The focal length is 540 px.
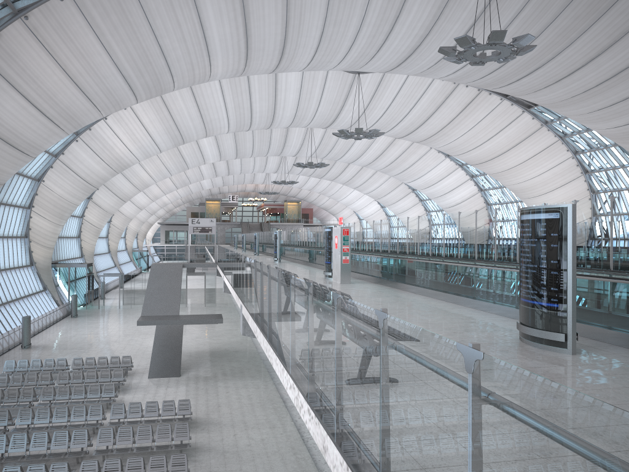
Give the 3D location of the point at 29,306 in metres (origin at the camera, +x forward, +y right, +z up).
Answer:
(39.08, -20.47, -5.05)

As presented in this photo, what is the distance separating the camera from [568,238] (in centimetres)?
682

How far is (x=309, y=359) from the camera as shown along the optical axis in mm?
4700

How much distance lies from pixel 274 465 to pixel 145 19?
1916 centimetres

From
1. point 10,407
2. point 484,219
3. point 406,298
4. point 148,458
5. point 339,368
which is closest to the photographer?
point 339,368

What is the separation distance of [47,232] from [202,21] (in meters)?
26.6

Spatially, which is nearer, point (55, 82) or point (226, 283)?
point (226, 283)

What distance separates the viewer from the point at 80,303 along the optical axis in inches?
1918

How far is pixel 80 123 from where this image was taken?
28.8 metres

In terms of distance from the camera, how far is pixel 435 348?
86.4 inches

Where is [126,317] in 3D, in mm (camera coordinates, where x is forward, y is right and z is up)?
(43942, -15138, -6565)

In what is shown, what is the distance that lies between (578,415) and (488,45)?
75.3 ft

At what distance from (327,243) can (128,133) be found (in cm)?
2850

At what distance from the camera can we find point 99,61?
2482 centimetres

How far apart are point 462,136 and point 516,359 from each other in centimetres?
4581

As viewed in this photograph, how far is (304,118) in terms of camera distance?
4798 centimetres

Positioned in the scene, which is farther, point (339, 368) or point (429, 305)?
point (429, 305)

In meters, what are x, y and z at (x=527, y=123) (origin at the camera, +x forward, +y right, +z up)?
(46.74, 18.32, 9.67)

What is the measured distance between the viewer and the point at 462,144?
51.0 meters

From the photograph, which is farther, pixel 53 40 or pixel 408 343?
pixel 53 40

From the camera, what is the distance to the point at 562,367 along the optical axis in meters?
6.13

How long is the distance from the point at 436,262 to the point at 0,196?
32.3 meters

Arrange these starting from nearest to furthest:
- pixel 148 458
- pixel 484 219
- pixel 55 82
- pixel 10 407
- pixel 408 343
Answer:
pixel 408 343 → pixel 484 219 → pixel 148 458 → pixel 10 407 → pixel 55 82
